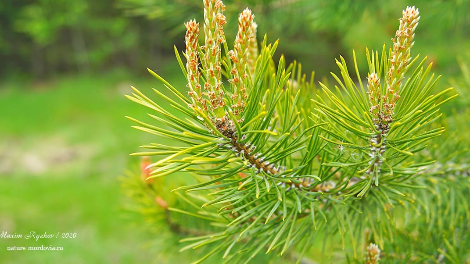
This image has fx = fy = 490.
Comparing the conifer sprig at pixel <286, 135> with the bud at pixel <215, 21>, the object at greater depth is the conifer sprig.
The Euclidean distance from the bud at pixel <215, 21> to the conifer sprig at pixel <286, 135> measures 7.8 centimeters.
Relative to the camera, the spot at pixel <270, 171> sits at a depth of 29.0 centimeters.
The real-world distance between the spot at pixel <216, 126> and the spot at pixel <373, 147> is approximately 9.0 centimeters.
The actual distance between the spot at pixel <412, 87> and the spot at pixel <270, 171> is close to 9.3 centimeters.
In this image, the depth of the spot at pixel <412, 87> is roughly 26.9 centimeters.
The distance from the camera to the spot at pixel <373, 147> comes out to 27.7 centimeters.
